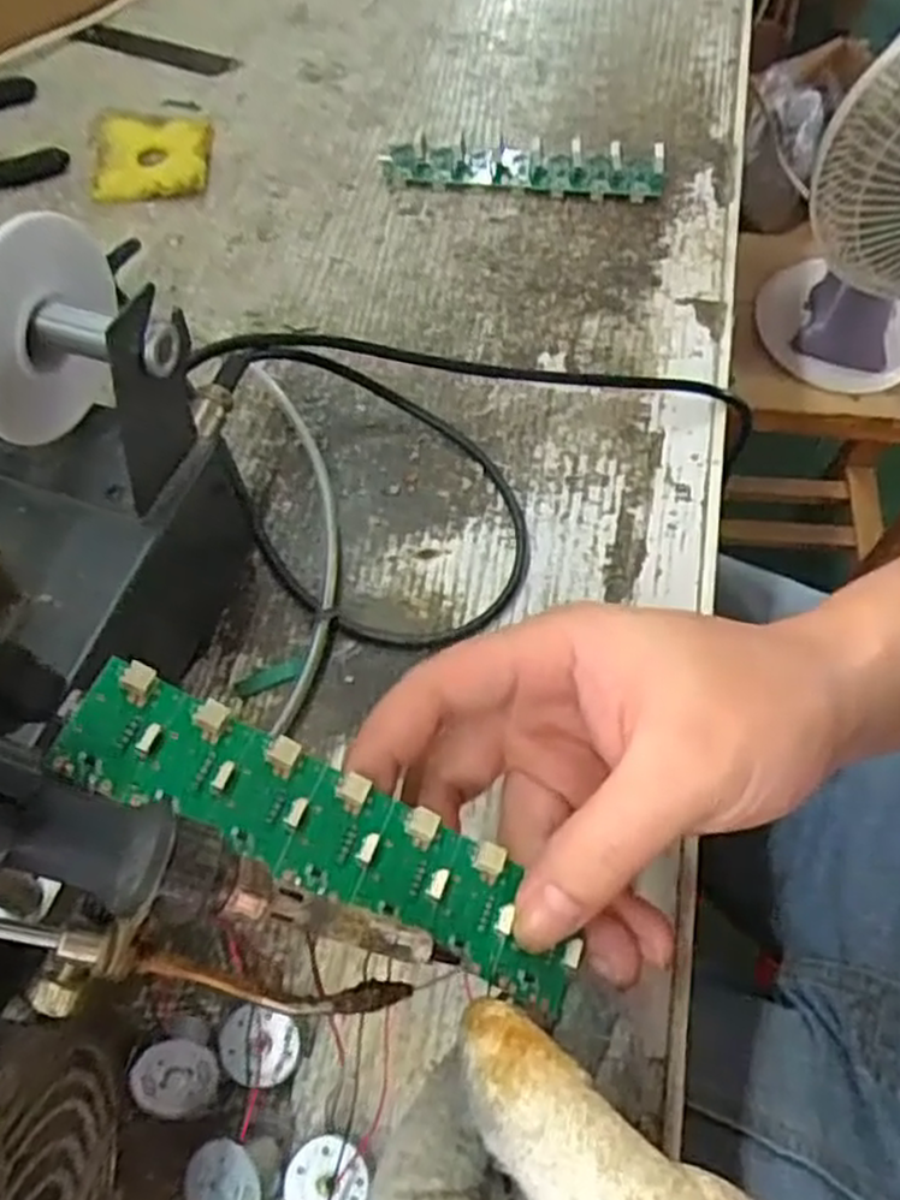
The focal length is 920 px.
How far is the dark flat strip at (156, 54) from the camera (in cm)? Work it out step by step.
Opposite edges: (82, 31), (234, 70)
Actual span ≈ 8.8 cm
Span in the image = √((234 - 82)² + (70 - 31)²) = 157 px
Distance from the camera = focal length × actual span / span in the image = 920 × 8.8 / 157 = 51.6 cm
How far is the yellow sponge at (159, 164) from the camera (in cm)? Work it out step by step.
Opposite edges: (96, 156), (211, 156)
Actual span ≈ 5.9 cm
Span in the image = 211 - 96 = 115 px
Distance from the camera = focal length × actual span / span in the image = 920 × 5.9 / 115 = 47.2 cm
